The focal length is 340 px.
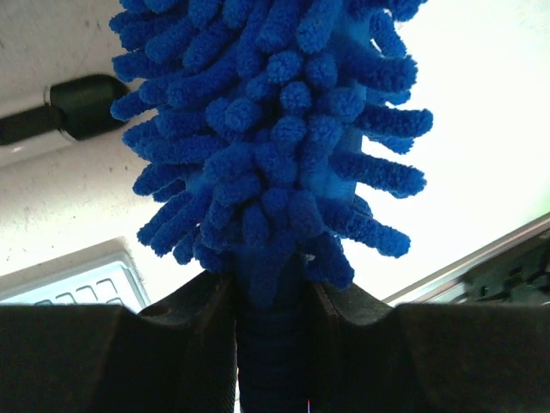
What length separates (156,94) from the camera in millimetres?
107

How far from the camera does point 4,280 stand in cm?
18.1

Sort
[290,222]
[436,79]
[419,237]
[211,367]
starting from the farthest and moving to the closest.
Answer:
1. [419,237]
2. [436,79]
3. [290,222]
4. [211,367]

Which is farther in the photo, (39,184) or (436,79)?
(436,79)

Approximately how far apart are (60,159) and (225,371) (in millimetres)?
147

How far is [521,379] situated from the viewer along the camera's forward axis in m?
0.030

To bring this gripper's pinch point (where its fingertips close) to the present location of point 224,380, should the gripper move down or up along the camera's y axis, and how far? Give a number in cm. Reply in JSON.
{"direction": "down", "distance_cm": 2.6}

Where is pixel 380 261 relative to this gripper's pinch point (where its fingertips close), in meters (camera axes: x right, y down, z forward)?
(0.081, 0.024, 0.104)

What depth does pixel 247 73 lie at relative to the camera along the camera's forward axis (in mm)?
96

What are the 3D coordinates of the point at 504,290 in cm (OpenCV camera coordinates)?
(19.8, 7.3, 29.0)

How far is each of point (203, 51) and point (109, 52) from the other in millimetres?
94

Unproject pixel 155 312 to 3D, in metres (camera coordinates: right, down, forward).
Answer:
(-0.026, 0.023, 0.073)

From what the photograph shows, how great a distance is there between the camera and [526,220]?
11.27 inches

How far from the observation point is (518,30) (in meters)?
0.227

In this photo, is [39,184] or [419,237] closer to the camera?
[39,184]

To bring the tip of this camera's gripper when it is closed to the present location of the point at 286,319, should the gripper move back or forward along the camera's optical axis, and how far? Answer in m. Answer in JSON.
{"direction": "back", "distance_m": 0.046}

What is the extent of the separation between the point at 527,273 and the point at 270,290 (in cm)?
29.4

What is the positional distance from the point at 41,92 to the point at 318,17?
136 mm

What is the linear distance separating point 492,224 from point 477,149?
0.230ft

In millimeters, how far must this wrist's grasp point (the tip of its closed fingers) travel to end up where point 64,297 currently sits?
120

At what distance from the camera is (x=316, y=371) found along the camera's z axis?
8.9 centimetres

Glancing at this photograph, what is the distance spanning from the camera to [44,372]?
3.0 centimetres

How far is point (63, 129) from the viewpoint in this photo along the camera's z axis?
0.516 ft

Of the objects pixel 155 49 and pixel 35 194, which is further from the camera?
pixel 35 194

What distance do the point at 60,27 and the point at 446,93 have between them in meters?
0.227

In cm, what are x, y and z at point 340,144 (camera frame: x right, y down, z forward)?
(1.9, -1.8, 9.9)

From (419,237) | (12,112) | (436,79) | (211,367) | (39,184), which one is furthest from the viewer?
(419,237)
